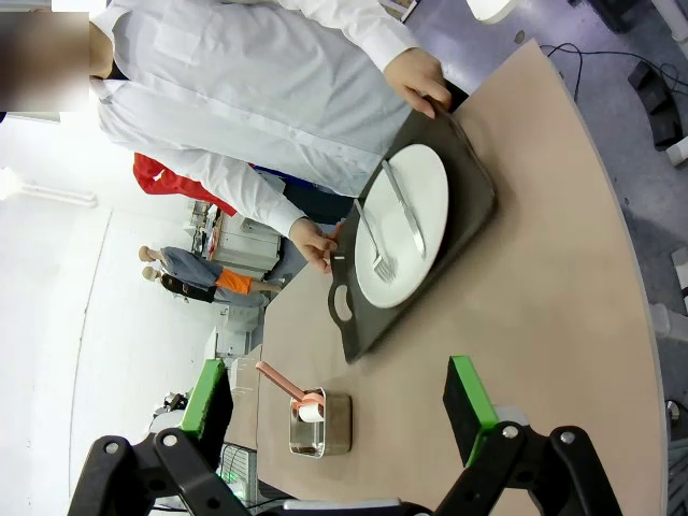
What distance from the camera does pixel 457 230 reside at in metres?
0.47

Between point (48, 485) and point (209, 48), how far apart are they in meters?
5.12

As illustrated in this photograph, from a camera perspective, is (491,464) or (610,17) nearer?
(491,464)

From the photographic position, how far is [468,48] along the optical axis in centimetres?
188.6

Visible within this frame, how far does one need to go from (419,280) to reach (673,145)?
1.00 meters

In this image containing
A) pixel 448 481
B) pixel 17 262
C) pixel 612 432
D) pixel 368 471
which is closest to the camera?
pixel 612 432

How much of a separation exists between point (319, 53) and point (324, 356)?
1.929 feet

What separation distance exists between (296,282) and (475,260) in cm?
69.7

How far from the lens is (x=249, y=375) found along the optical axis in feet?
7.20

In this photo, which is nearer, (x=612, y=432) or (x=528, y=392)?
(x=612, y=432)

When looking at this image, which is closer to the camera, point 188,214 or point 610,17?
point 610,17

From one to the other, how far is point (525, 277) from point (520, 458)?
32.7cm

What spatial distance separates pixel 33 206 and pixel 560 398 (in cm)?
599.5

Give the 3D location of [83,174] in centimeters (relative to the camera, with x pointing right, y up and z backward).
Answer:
(-350.4, 120.5, -431.0)

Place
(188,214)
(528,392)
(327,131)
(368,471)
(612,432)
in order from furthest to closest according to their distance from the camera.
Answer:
(188,214)
(327,131)
(368,471)
(528,392)
(612,432)

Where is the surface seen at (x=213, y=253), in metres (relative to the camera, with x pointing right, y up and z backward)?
(-1.515, 0.133, -4.320)

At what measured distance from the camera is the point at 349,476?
23.98 inches

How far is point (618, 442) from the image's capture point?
0.783 feet

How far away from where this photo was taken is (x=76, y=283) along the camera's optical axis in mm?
4287

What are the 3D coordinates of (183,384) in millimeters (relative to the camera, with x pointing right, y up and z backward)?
(-2165, -1600, -4755)

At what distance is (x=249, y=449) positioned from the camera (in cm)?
197.6

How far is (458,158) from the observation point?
48.9 cm

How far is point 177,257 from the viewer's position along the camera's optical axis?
13.139ft
